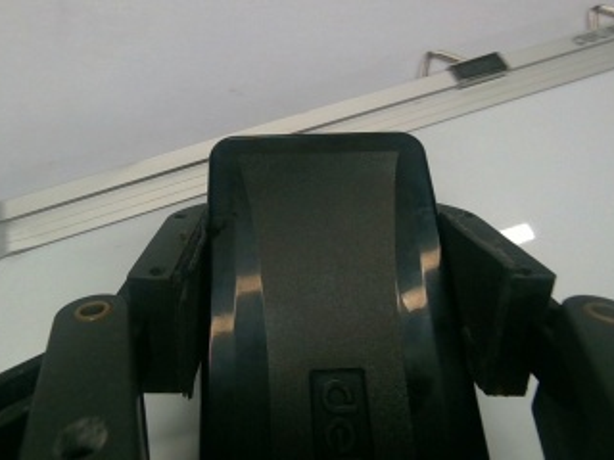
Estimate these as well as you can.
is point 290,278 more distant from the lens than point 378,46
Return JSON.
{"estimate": false}
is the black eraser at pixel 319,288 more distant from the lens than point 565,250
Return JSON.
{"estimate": false}
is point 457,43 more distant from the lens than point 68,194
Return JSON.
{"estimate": true}
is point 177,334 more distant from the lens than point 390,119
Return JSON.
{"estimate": false}
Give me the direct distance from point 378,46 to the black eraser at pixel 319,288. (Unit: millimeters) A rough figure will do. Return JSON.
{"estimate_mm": 118}
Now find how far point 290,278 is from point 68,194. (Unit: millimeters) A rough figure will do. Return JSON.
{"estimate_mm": 77}
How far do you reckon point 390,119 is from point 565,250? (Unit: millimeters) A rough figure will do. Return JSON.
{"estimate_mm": 63}
